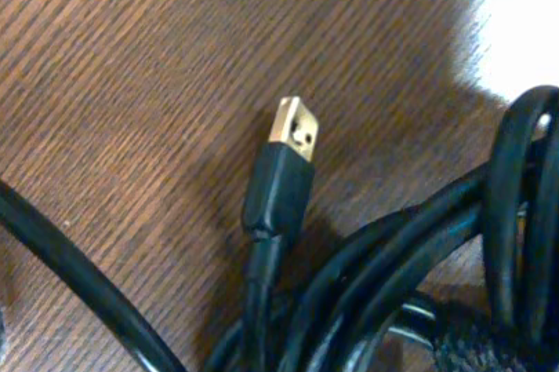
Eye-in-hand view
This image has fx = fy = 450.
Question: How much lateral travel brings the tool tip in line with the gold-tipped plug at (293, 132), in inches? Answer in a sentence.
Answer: The left/right gap between the gripper fingers and the gold-tipped plug at (293, 132) measures 0.6 inches to the right.

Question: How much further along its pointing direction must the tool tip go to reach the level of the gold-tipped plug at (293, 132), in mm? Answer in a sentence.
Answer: Looking down the gripper's axis, the fingertips are behind the gold-tipped plug at (293, 132) by 24 millimetres.

